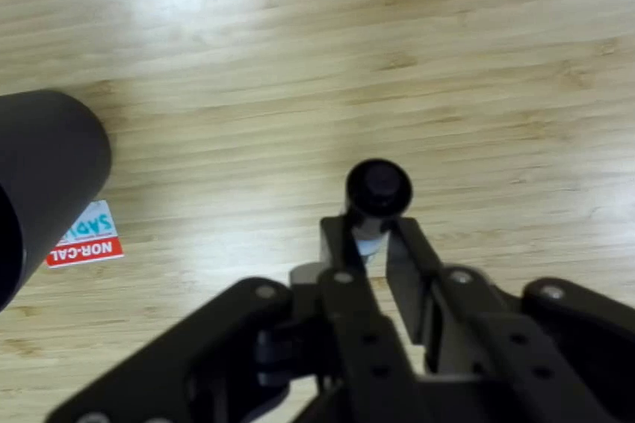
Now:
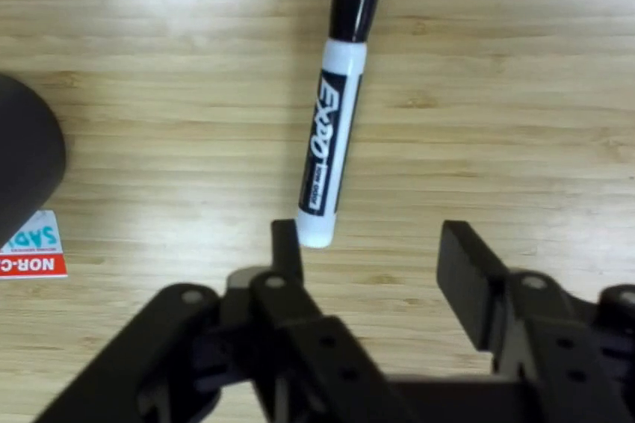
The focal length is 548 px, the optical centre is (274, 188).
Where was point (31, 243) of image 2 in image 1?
[91, 230]
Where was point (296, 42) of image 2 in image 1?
[288, 27]
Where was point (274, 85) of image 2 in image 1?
[275, 66]
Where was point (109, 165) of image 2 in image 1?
[148, 155]
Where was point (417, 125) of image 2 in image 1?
[403, 83]
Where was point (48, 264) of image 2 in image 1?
[107, 247]
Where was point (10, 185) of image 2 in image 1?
[74, 173]
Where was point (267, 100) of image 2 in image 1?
[271, 80]
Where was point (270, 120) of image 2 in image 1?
[276, 97]
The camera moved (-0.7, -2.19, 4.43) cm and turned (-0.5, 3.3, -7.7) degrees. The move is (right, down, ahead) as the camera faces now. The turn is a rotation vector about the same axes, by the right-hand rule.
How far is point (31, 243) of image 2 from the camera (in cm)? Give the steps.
Same point in image 1: (91, 230)
Lens distortion: small
With the camera's turn undone = (91, 230) rotated by (0.5, -3.3, 7.7) degrees = (52, 198)
Disparity in y = 198 − 243 = -45 px
Pixels from centre = 198 − 188 = 10 px
Depth = (focal length × move down − pixels from centre × move ahead) ÷ disparity = (548 × (-2.19) − 10 × 4.43) ÷ (-45) = (-1200.12 − 44.3) ÷ (-45) = -1244.42 ÷ (-45) = 27.7 cm
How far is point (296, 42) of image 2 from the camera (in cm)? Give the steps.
Same point in image 1: (288, 27)
Lens distortion: small
With the camera's turn undone = (288, 27) rotated by (0.5, -3.3, 7.7) degrees = (278, 23)
Disparity in y = 23 − 42 = -19 px
Pixels from centre = 23 − 188 = -165 px
Depth = (focal length × move down − pixels from centre × move ahead) ÷ disparity = (548 × (-2.19) − (-165) × 4.43) ÷ (-19) = (-1200.12 − (-730.95)) ÷ (-19) = -469.17 ÷ (-19) = 24.7 cm
